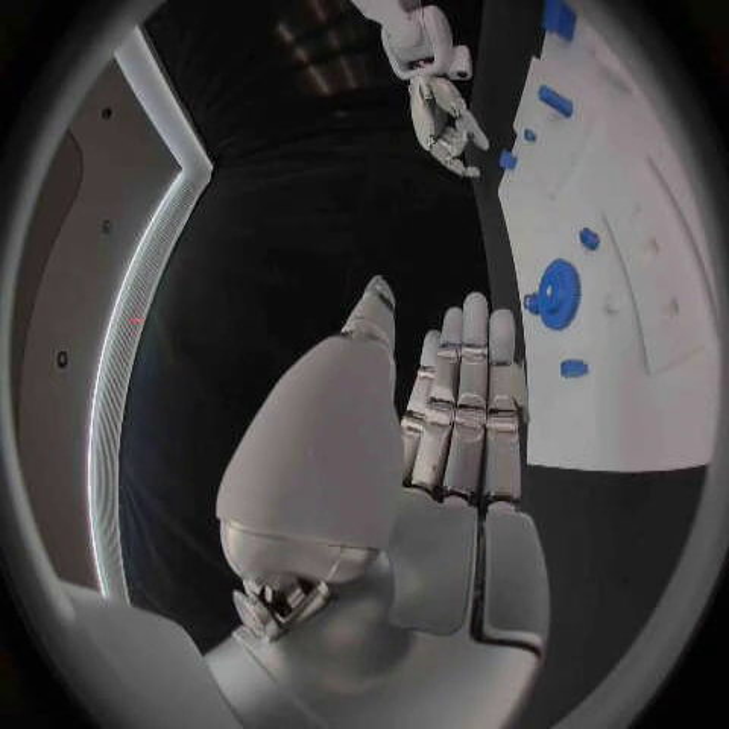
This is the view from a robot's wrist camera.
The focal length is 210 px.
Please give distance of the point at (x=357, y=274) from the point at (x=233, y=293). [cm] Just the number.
58.4
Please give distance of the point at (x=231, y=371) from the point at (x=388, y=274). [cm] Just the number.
69.9
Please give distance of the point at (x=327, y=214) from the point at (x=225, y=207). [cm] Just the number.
78.8
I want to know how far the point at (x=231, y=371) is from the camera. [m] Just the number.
0.730
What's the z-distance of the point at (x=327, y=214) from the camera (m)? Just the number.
0.898
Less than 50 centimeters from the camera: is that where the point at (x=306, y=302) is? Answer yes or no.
No
